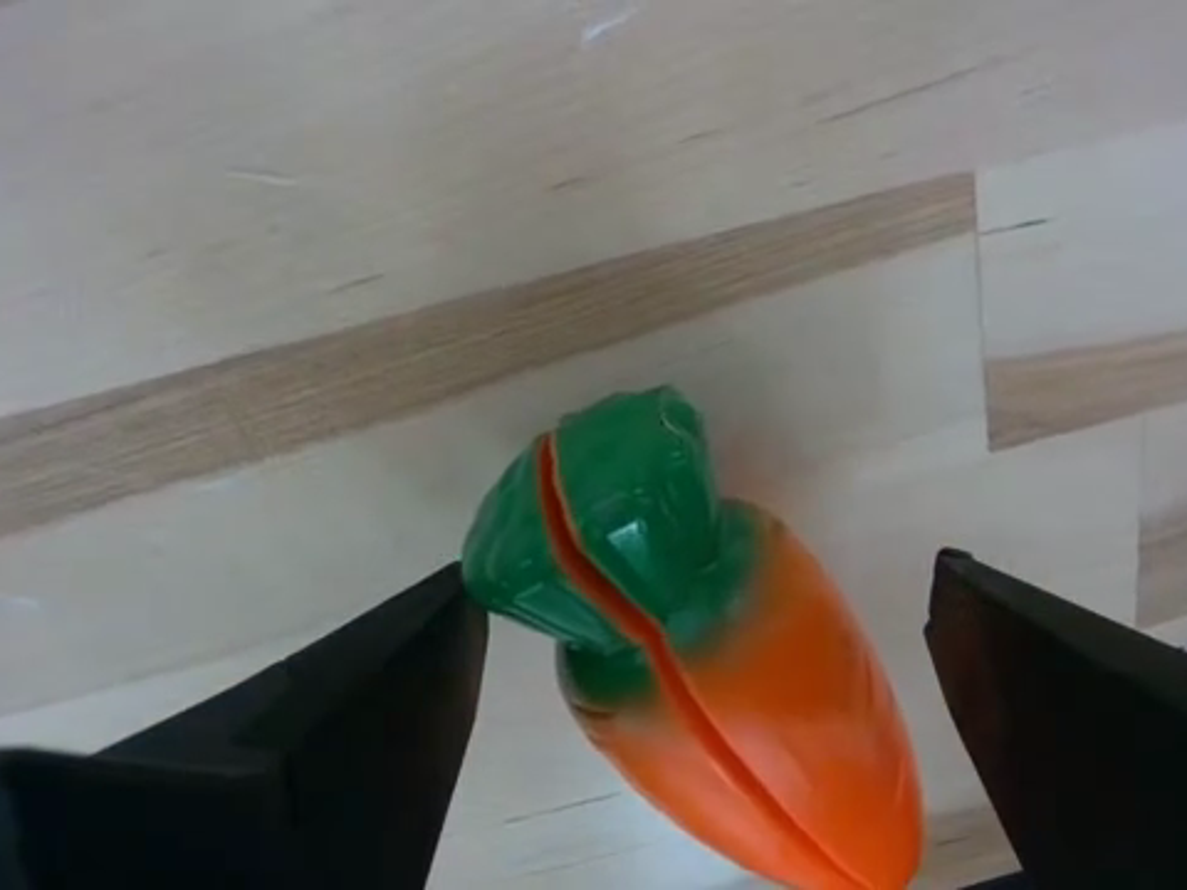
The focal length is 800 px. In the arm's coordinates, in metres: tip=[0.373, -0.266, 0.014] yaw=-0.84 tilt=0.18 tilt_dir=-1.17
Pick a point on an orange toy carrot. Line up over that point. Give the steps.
Orange toy carrot: at (723, 678)
Going straight down, the gripper lands at: (702, 593)
Gap right in the picture ≈ -0.002 m
Gap up in the picture ≈ -0.002 m
Picture right, in the arm's axes = (cos(yaw), sin(yaw)) = (cos(-0.84), sin(-0.84)) = (0.667, -0.745)
Picture up, in the arm's axes = (-sin(yaw), cos(yaw)) = (0.745, 0.667)
Move = gap right × picture right + gap up × picture up = -0.002 × (0.667, -0.745) + (-0.002) × (0.745, 0.667) = (-0.003, 0.000) m
New position = tip + move = (0.373, -0.266) + (-0.003, 0.000) = (0.370, -0.266) m
Length of the move = √((-0.003)² + 0.000²) = 0.003 m
Lined up before moving (within 0.02 m)? 0.003 < 0.02, so yes
